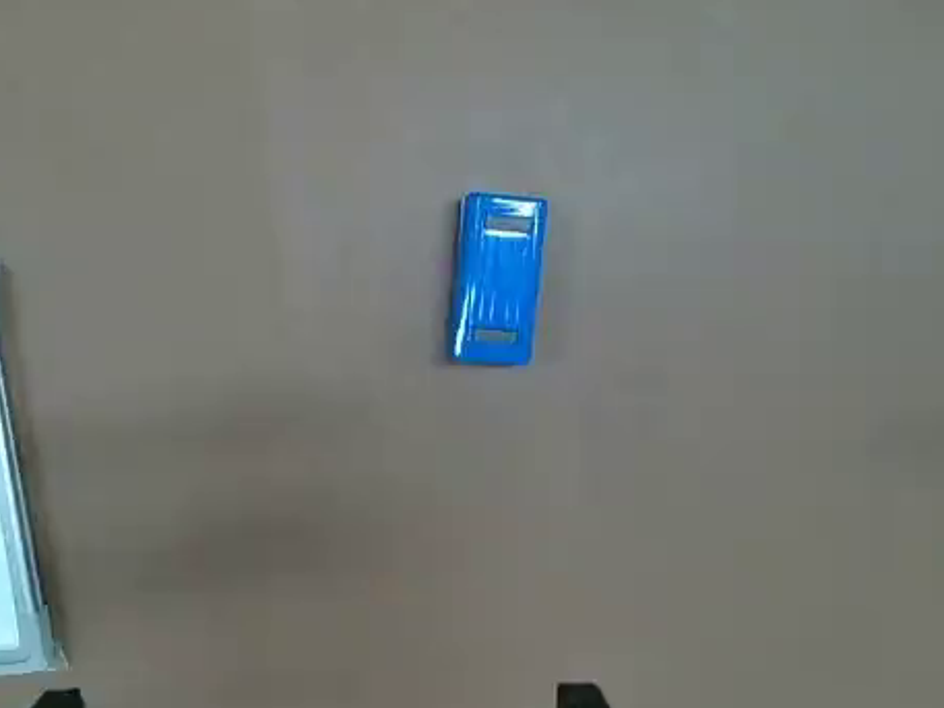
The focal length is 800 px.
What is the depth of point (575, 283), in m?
0.547
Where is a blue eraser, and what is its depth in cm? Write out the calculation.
Position in the image: (500, 230)
Edge pixels: (488, 365), (505, 194)
Size in pixels = sqrt((505 - 488)**2 + (365 - 194)**2) = 172 px
Physical size ~ 11.0 cm
Depth = focal length * physical size / size in pixels = 800 * 11.0 / 172 = 51.2 cm
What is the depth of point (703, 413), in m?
0.560
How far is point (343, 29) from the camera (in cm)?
52.3
